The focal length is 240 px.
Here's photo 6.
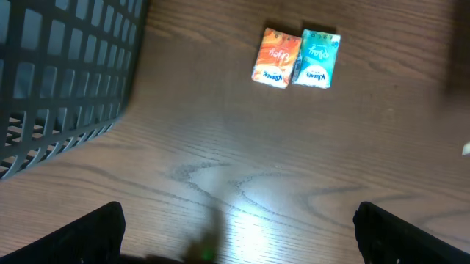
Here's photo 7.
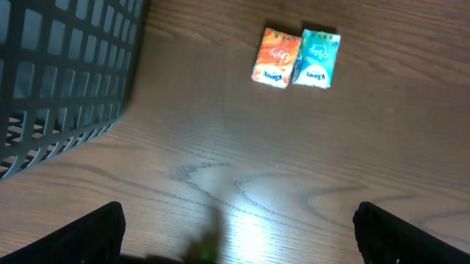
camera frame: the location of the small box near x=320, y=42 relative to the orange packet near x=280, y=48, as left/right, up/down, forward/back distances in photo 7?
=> 54 millimeters right, 5 millimeters up, 6 millimeters back
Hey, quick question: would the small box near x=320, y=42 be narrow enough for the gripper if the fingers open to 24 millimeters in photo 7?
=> No
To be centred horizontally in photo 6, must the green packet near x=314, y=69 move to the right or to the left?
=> Left
